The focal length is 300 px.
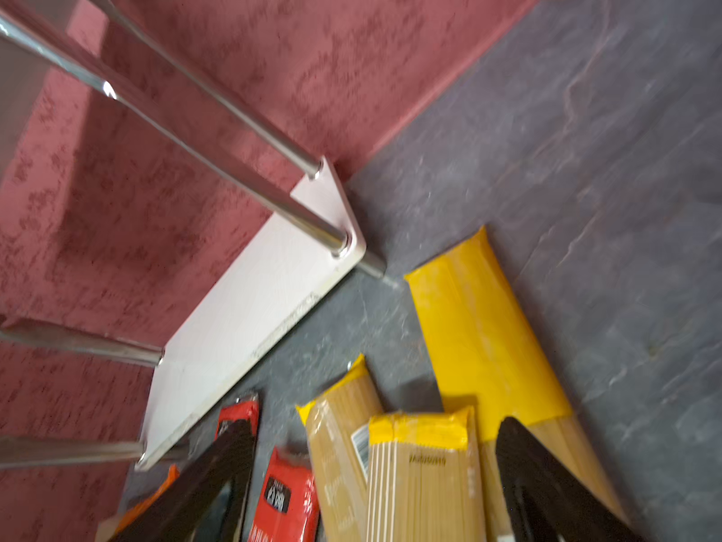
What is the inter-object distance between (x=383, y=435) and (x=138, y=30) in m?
0.41

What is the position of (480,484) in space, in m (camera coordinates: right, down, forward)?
(0.079, 0.131, 0.201)

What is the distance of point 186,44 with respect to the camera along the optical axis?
0.36 meters

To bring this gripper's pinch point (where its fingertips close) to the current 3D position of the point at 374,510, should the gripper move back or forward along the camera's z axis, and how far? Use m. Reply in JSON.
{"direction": "forward", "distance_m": 0.131}

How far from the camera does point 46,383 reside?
69.6 centimetres

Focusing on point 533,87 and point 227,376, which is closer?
point 533,87

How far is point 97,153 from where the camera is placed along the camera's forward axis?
444mm

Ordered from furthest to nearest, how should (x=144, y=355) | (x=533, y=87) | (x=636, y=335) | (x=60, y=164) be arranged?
(x=144, y=355) > (x=60, y=164) > (x=533, y=87) > (x=636, y=335)

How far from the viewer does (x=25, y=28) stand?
162mm

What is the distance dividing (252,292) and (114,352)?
0.31 m

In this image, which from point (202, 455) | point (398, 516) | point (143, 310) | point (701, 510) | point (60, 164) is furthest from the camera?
point (143, 310)

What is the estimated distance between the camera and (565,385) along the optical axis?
0.21 m

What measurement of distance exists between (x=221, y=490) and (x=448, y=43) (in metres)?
0.49

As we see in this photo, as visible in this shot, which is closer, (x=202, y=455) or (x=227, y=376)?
(x=202, y=455)

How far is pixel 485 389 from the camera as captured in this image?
0.22 metres

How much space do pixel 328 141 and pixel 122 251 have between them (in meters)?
0.45

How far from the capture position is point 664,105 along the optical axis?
223 mm

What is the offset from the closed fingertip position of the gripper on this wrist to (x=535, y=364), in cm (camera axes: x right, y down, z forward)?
(11.6, 1.1, 10.7)

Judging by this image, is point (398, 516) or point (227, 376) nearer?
point (398, 516)

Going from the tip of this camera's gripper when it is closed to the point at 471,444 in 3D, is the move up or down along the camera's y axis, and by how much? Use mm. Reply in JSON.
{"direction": "down", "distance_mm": 62}

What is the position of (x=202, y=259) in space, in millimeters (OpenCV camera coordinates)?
(-324, -23, 635)

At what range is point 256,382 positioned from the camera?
0.47 m

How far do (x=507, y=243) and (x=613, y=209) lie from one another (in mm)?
79

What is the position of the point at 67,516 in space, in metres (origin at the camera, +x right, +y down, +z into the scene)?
(-0.577, 0.453, 0.628)

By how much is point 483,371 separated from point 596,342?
0.251ft

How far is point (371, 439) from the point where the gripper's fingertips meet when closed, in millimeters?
179

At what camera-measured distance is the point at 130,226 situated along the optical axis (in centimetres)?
54.8
